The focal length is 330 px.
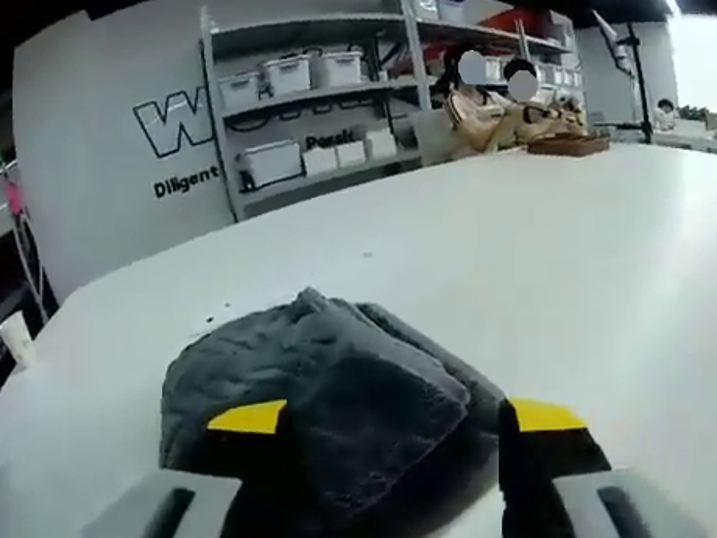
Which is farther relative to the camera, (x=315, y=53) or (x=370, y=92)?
(x=370, y=92)

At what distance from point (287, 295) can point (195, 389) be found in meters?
0.24

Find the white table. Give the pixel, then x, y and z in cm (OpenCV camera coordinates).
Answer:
[558, 261], at (22.2, -0.8, 32.1)

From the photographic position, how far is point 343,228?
61.7 cm

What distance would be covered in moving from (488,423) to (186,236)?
8.602 feet

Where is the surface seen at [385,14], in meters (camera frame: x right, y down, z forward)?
(0.149, -1.892, 1.935)

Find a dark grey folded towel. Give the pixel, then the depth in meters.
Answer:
(317,385), 0.147 meters

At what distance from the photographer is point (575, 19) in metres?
3.44

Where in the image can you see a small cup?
(14, 340)

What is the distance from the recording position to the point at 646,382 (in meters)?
0.14

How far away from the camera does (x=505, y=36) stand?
258.3 centimetres

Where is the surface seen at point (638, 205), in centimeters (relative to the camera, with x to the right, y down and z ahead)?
(48.4, -11.0, 41.6)

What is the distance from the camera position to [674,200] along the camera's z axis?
40.1 centimetres

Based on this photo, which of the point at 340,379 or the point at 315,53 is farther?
the point at 315,53

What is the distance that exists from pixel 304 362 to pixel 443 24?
3008mm

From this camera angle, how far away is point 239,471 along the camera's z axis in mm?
69

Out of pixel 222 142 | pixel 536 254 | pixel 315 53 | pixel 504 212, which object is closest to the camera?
pixel 536 254

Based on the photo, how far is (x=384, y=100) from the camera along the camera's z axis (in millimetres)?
2788

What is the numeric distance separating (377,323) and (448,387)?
4.50 inches

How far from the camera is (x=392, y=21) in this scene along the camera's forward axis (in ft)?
6.60
